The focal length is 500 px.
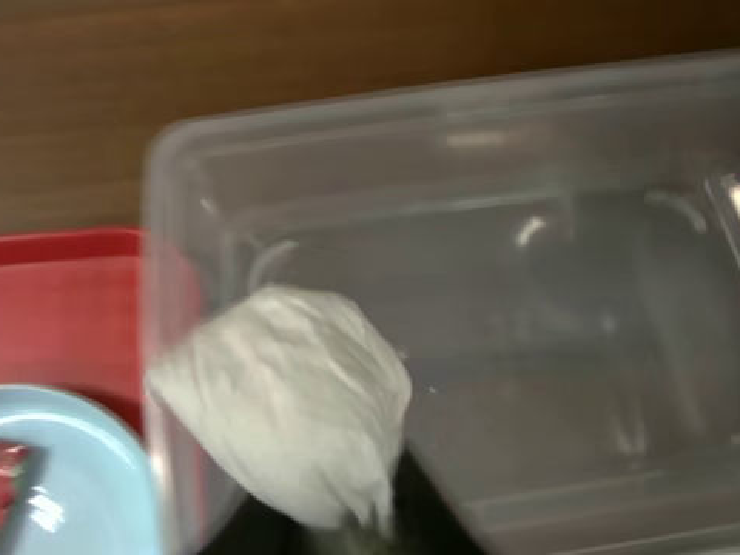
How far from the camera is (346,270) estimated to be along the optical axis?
289 millimetres

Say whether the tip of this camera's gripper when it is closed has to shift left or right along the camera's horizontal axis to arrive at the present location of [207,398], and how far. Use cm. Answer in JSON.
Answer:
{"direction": "left", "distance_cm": 1.9}

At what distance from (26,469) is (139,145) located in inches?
7.72

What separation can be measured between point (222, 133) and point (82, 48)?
216mm

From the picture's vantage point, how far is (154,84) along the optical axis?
0.324 m

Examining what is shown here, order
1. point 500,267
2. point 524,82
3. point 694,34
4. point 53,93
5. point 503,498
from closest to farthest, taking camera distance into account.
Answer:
point 524,82 → point 503,498 → point 500,267 → point 53,93 → point 694,34

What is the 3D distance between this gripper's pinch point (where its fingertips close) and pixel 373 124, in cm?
14.8

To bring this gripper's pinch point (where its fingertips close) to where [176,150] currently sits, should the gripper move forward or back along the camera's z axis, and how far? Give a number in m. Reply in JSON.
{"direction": "forward", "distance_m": 0.101}

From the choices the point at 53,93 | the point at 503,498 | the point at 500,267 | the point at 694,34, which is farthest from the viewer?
the point at 694,34

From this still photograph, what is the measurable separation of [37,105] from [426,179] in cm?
26.1

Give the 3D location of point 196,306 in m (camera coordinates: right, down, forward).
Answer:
(-0.074, 0.012, 0.208)

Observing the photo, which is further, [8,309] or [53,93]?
[53,93]

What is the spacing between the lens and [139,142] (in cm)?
31.1

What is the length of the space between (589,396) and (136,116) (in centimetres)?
32.2

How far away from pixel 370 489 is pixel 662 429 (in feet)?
0.855

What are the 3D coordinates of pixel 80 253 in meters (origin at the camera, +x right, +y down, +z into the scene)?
(-0.169, -0.014, 0.281)

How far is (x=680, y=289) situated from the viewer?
294 millimetres

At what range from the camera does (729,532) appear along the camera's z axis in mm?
256

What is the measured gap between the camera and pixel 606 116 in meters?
0.227

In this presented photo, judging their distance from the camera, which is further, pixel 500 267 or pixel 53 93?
pixel 53 93

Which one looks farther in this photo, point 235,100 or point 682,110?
point 235,100

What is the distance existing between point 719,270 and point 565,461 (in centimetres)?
14.5

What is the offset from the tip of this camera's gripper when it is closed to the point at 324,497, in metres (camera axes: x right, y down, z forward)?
(-0.001, -0.005, -0.027)

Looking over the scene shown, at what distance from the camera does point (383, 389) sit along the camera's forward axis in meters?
0.083

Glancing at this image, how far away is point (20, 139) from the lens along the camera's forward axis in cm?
30.8

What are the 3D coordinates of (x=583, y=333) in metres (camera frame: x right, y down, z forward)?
(0.119, 0.031, 0.285)

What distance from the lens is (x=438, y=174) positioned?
0.262m
